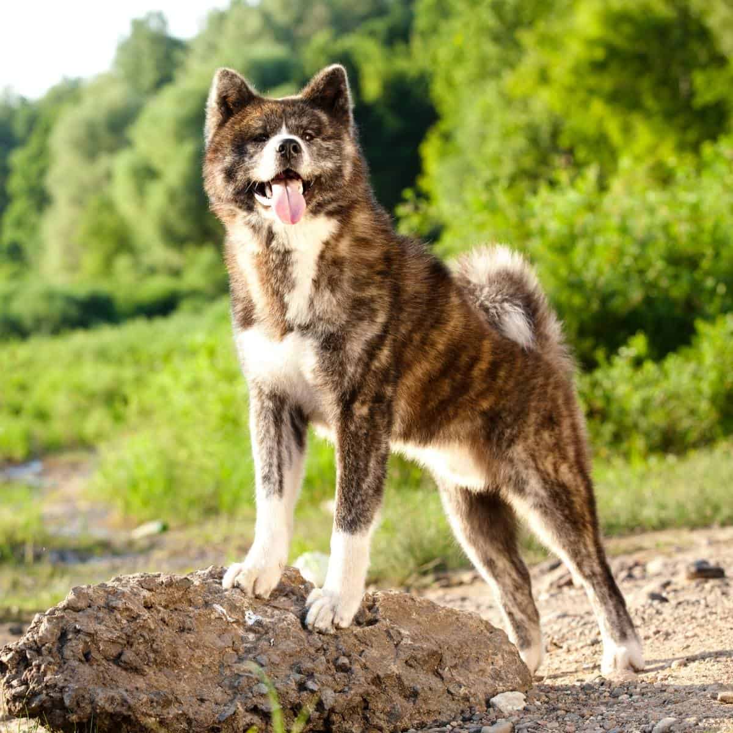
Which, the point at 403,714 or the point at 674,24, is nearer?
the point at 403,714

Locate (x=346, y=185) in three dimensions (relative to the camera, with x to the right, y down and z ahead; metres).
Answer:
(-0.08, -0.68, 4.02)

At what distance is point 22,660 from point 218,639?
62 centimetres

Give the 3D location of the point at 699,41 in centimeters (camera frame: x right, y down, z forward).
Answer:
(748, -730, 2400)

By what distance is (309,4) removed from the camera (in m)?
50.3

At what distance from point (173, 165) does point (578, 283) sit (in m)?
24.5

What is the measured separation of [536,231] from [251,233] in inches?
295

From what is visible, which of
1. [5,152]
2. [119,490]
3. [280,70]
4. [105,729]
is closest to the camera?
[105,729]

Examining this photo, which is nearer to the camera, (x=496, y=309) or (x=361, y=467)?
(x=361, y=467)

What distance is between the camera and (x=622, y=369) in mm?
9984

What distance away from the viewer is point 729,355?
10008 mm

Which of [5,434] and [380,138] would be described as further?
[380,138]

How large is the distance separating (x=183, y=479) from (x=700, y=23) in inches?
729

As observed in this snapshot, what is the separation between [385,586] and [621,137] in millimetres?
18674

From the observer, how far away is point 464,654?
3.94 m

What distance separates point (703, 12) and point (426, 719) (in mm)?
22199

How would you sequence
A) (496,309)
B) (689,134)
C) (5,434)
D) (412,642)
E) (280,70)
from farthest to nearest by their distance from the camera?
(280,70) → (689,134) → (5,434) → (496,309) → (412,642)

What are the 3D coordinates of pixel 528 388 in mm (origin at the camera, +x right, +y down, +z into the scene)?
(675, 93, 4453)

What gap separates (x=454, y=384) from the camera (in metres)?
4.26

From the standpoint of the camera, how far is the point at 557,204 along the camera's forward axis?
1134cm

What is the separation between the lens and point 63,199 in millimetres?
40031

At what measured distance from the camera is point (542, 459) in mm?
4453

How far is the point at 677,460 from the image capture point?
9406 millimetres
